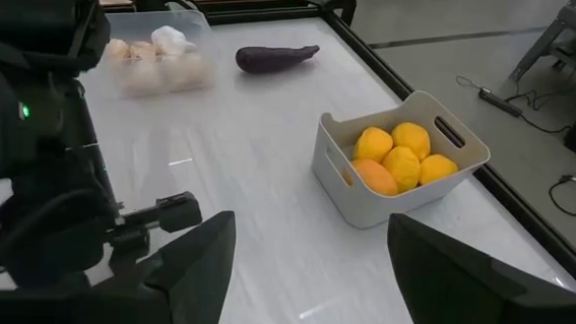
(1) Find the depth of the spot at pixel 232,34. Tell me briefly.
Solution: The spot at pixel 232,34 sits about 65.5 cm away.
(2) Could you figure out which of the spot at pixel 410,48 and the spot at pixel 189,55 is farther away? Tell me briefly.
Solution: The more distant is the spot at pixel 410,48.
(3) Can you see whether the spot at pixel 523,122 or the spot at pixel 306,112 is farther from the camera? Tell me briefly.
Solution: The spot at pixel 523,122 is further away.
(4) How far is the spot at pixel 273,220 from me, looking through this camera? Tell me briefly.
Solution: Close to 39.3 cm.
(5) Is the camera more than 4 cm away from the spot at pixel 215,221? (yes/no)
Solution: Yes.
